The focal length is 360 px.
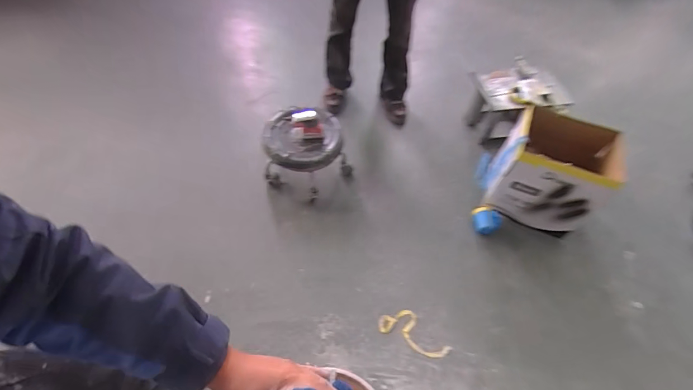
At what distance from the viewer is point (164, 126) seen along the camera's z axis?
5.689 ft

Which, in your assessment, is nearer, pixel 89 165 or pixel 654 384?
pixel 654 384

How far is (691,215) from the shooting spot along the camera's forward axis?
1501 mm

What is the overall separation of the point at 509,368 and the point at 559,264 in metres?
0.448

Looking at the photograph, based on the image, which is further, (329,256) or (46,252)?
(329,256)

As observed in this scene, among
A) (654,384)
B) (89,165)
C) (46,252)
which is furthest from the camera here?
(89,165)

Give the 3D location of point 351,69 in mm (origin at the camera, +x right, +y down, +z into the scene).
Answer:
(27, -629, 1784)

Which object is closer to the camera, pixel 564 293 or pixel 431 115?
pixel 564 293

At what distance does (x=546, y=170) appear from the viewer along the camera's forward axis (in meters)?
1.197

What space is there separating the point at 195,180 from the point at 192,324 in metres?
1.527

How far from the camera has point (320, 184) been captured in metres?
1.495

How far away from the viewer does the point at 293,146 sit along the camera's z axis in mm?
1371

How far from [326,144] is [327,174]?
17.6 cm

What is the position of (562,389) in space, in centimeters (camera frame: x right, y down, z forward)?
(67.3, 60.7, 111.0)

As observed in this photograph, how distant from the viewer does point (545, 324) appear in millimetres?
1214

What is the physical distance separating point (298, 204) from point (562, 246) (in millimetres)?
1048

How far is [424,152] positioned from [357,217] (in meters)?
0.428

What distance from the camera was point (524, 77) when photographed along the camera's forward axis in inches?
58.42

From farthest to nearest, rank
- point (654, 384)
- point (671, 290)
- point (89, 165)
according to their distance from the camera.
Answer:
point (89, 165)
point (671, 290)
point (654, 384)

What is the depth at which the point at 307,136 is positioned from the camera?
1.374 m

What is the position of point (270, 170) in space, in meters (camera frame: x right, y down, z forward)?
(-0.316, -0.101, 1.484)

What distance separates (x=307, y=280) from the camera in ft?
4.145

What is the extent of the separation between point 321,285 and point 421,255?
373 millimetres
